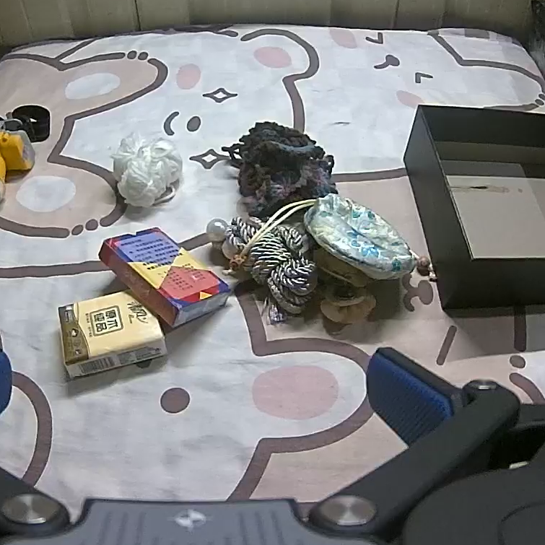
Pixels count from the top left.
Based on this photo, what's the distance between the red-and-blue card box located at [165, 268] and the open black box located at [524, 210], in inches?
around 13.7 inches
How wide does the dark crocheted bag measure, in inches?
around 3.2 inches
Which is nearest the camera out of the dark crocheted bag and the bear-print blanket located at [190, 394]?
the bear-print blanket
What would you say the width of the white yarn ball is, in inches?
around 2.5 inches
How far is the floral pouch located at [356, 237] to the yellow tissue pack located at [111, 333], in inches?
around 7.8 inches
